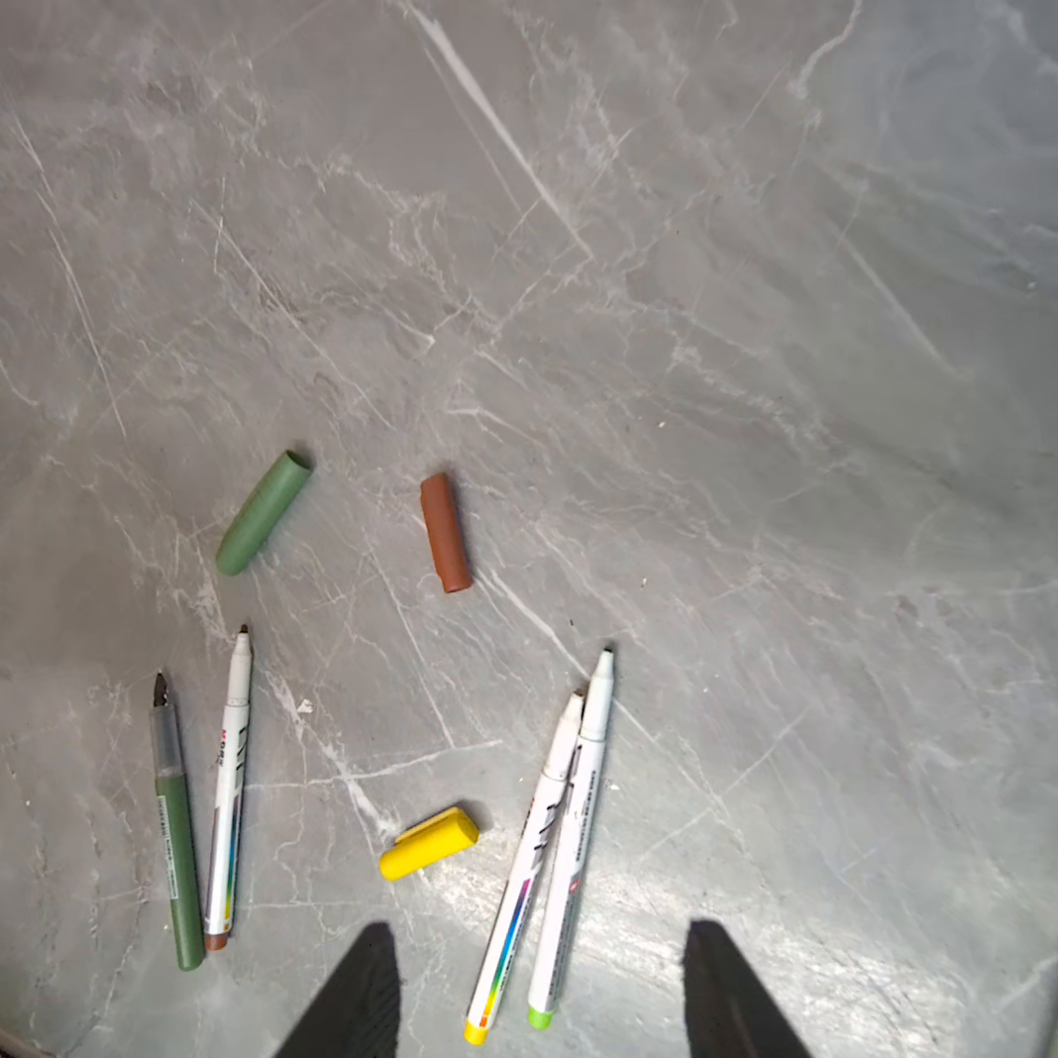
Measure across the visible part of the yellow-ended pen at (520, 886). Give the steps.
Actual size ≈ 13.2 cm
Edges: (471, 1045), (583, 688)
Apparent size = sqrt((583 - 471)^2 + (1045 - 688)^2) = 374 px
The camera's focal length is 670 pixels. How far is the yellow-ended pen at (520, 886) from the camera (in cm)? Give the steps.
Distance from the camera = focal length * actual size / apparent size = 670 * 13.2 / 374 = 23.6 cm
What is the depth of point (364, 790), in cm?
27.4
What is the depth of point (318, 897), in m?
0.28
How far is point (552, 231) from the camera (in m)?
0.25
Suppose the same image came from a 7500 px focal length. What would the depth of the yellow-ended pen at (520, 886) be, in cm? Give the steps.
Distance from the camera = focal length * actual size / apparent size = 7500 * 13.2 / 374 = 264.7 cm
